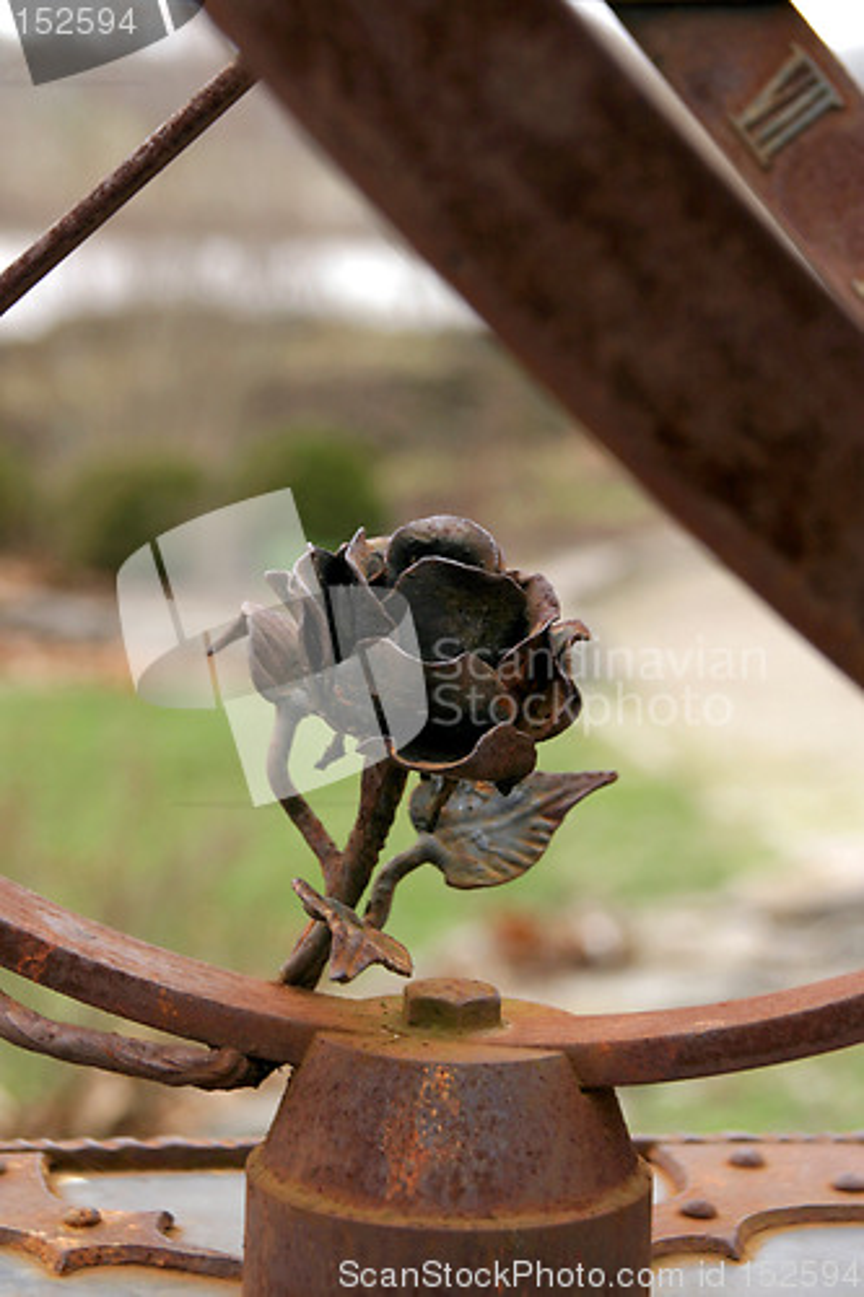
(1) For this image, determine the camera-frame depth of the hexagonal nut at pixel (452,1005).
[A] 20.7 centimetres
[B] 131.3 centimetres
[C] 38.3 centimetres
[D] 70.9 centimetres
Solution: D
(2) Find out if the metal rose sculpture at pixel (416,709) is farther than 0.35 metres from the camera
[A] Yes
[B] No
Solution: A
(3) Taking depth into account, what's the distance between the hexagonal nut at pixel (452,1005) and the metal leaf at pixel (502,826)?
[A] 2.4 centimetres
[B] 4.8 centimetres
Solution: B
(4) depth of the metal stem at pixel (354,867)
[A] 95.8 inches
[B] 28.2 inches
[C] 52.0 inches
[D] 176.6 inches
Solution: B
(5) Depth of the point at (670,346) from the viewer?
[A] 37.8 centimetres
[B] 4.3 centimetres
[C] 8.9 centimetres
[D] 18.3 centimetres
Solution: A
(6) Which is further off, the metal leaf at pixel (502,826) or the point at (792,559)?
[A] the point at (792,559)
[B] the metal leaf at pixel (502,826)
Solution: B
